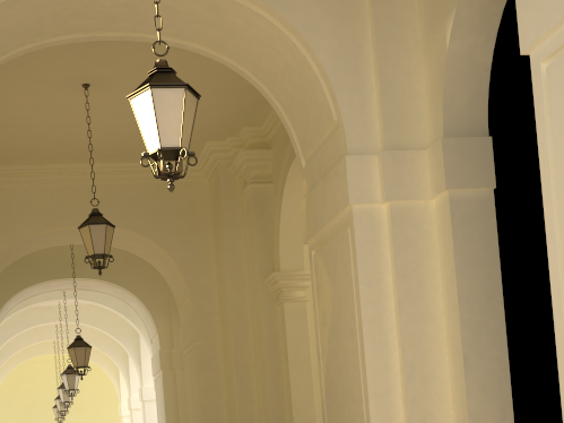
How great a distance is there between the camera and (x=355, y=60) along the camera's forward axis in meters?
9.12

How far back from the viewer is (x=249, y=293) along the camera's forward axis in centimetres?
1602

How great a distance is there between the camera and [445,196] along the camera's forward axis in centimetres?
863

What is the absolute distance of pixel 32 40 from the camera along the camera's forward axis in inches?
380

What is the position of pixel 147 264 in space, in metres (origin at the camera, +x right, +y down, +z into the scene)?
(-2.89, 1.10, 21.47)

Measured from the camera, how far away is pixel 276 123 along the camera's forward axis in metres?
15.5

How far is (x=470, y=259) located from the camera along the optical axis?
8.48 m

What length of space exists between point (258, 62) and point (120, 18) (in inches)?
53.0

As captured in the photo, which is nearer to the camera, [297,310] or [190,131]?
[190,131]

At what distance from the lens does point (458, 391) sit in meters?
8.31

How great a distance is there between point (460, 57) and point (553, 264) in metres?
3.50

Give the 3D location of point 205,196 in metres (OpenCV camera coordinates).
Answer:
(-1.32, -0.25, 17.43)

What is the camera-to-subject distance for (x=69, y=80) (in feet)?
44.2

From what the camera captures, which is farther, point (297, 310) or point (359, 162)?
point (297, 310)

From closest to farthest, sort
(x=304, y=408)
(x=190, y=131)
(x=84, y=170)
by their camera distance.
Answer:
1. (x=190, y=131)
2. (x=304, y=408)
3. (x=84, y=170)

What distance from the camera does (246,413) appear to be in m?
15.6

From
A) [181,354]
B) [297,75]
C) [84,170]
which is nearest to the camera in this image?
[297,75]

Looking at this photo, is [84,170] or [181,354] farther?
[181,354]

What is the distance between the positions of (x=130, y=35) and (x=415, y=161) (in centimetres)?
312

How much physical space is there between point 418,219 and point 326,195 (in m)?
1.00

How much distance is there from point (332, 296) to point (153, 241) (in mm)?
8133

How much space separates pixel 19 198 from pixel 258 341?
4.68 metres

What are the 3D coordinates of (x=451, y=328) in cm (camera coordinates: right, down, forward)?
(143, 98, 847)
